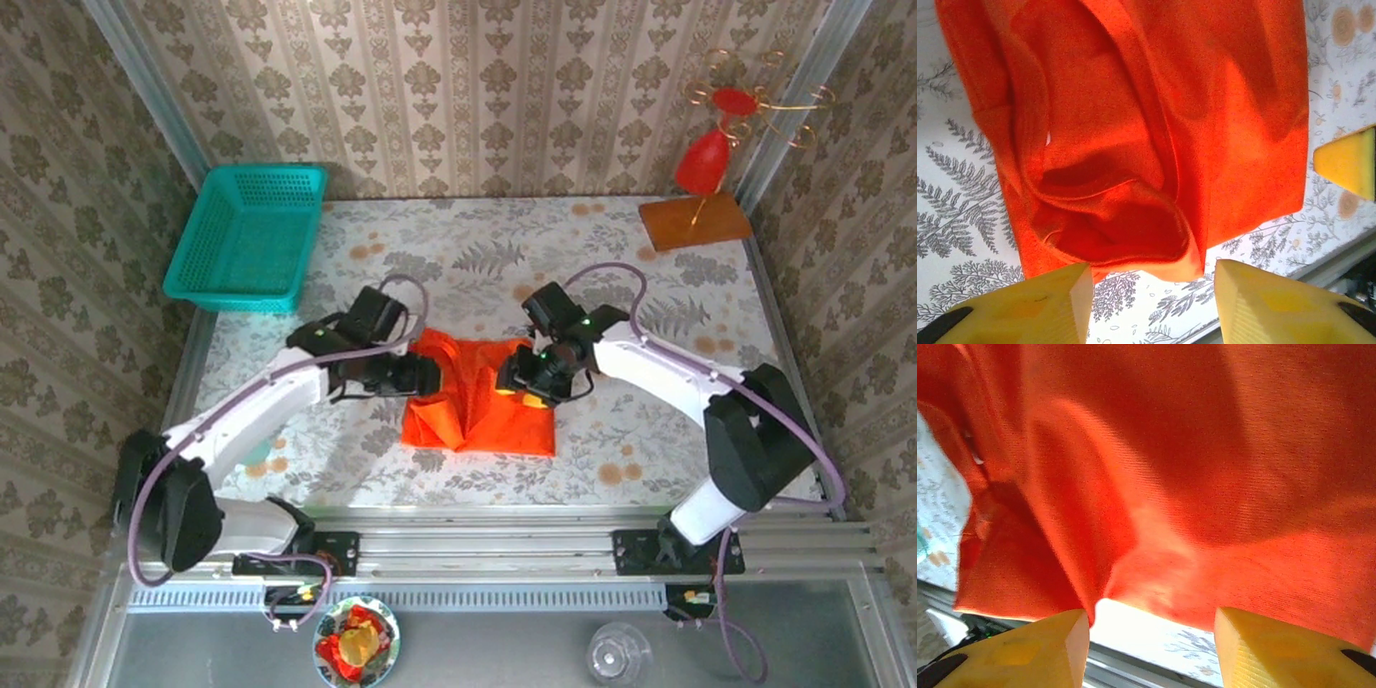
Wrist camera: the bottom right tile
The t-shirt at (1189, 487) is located 0.053 meters from the end effector's fingertips.
